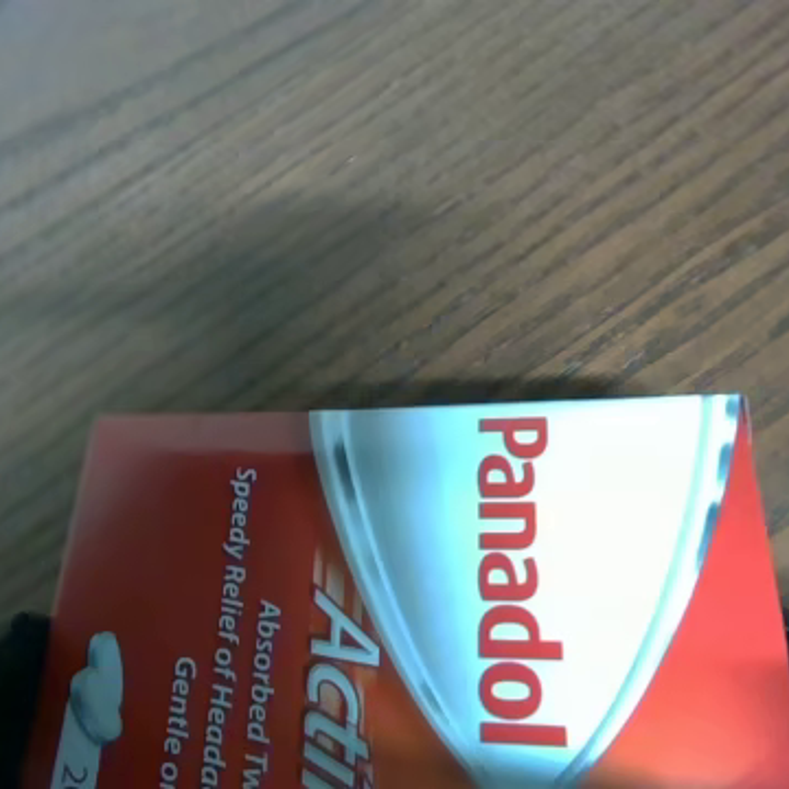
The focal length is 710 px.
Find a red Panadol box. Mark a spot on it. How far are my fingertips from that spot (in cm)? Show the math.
Where the fingertips would meet: pixel (377, 648), depth ≈ 9.5 cm
Red Panadol box: pixel (406, 599), depth ≈ 8.0 cm
Ahead = object depth - fingertip depth = 8.0 - 9.5 = -1.5 cm
Right of the fingertips ≈ 0.3 cm
Down from the fingertips ≈ -1.1 cm
Straight-line distance = sqrt(ahead^2 + right^2 + down^2) = sqrt((-1.5)^2 + 0.3^2 + (-1.1)^2) = 1.9 cm
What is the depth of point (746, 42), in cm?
14.4
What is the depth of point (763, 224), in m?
0.126
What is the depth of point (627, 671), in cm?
7.3
